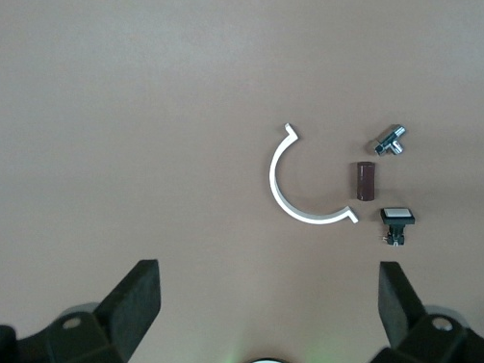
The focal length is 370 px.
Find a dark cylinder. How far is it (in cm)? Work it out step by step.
Position in the image: (365, 188)
Opposite edges: (366, 162), (366, 200)
Span in the image = 200 - 162 = 38 px
True span ≈ 6.4 cm
Distance from the camera = focal length * true span / span in the image = 370 * 6.4 / 38 = 62.3 cm
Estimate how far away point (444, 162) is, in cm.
62.3
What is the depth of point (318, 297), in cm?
66.9
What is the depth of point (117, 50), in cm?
60.8
